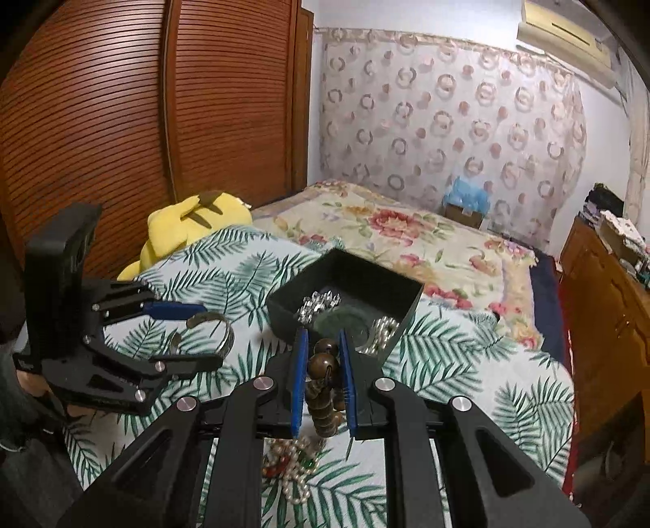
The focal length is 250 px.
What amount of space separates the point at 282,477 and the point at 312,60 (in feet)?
8.428

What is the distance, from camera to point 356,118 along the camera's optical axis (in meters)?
1.858

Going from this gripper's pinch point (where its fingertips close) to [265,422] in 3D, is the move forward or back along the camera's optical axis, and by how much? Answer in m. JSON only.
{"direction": "back", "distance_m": 0.065}

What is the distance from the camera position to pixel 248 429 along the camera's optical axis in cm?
5.7

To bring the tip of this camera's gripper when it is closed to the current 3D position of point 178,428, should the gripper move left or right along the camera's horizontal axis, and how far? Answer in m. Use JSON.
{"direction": "left", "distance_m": 0.044}

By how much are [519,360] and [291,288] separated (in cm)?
30.7

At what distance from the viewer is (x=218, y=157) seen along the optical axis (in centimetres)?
92.3

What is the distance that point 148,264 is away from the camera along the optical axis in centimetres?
58.1

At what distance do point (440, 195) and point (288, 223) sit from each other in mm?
1442

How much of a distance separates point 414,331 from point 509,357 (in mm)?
139

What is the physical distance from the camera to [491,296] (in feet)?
2.493

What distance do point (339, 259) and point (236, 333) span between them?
161 mm

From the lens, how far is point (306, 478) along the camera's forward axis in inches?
6.20

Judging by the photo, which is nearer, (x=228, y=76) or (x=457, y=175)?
(x=228, y=76)

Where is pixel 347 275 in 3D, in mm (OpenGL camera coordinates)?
(31, -2, -329)

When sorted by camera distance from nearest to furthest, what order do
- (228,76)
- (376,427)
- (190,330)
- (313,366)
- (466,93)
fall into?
(376,427) < (313,366) < (190,330) < (228,76) < (466,93)

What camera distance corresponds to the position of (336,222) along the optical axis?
3.763ft

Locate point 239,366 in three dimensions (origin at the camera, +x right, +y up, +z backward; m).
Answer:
(-0.091, -0.100, -0.246)

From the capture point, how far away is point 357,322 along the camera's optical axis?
29.9cm

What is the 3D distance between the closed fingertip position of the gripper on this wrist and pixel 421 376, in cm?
16.8

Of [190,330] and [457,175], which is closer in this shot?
[190,330]

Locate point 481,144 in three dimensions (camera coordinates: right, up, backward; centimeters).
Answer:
(120.8, 99.5, -145.2)

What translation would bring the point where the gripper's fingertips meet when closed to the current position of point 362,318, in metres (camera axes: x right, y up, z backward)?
(0.047, -0.019, -0.175)

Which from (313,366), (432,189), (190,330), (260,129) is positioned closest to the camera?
(313,366)

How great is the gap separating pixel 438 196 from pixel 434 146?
423 mm

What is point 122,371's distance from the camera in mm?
115

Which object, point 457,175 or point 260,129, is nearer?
point 260,129
